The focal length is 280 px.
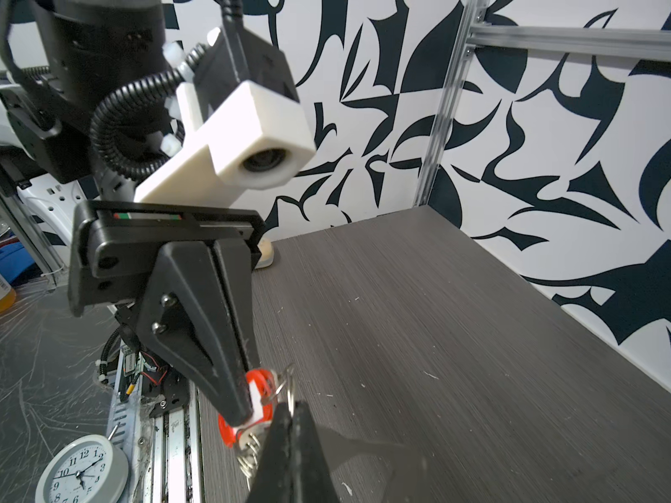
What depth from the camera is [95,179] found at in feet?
0.52

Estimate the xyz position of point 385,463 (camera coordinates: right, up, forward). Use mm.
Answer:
(64, -270, 394)

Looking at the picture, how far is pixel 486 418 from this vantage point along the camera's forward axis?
458 millimetres

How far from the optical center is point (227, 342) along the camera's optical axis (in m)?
0.12

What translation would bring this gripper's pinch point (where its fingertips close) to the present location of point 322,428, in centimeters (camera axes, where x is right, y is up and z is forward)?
(-0.6, -19.3, 32.0)

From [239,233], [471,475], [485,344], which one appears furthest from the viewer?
[485,344]

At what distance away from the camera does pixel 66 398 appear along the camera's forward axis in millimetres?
383

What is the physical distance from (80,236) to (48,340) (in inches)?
22.71

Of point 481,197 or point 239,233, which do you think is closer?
point 239,233

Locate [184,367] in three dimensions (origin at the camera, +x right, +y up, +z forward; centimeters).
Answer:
(-7.7, -5.5, 13.1)

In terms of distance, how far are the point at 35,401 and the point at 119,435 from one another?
0.541 ft

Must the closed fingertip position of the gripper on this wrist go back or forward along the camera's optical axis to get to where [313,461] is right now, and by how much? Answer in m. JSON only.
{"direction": "back", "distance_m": 0.027}

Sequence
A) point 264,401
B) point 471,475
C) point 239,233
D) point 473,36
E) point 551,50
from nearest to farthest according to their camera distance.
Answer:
point 264,401 < point 239,233 < point 471,475 < point 551,50 < point 473,36

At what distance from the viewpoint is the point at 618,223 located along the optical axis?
57.6cm

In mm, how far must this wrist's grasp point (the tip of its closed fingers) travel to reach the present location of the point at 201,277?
68

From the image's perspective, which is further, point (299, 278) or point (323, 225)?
point (323, 225)

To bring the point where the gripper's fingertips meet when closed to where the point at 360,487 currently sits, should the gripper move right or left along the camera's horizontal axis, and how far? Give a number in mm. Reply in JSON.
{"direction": "right", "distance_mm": 45}

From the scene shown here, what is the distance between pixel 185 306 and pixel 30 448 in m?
0.48

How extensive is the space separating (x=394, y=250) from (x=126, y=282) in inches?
26.29

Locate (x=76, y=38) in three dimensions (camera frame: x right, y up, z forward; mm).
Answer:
(-117, 91, 111)

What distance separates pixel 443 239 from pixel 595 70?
15.27 inches

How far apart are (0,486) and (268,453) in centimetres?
53.6

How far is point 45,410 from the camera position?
1.203ft

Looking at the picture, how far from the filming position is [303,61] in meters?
0.60

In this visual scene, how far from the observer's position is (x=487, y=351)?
0.55 meters

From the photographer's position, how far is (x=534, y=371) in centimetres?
53.0

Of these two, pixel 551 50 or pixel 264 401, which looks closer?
pixel 264 401
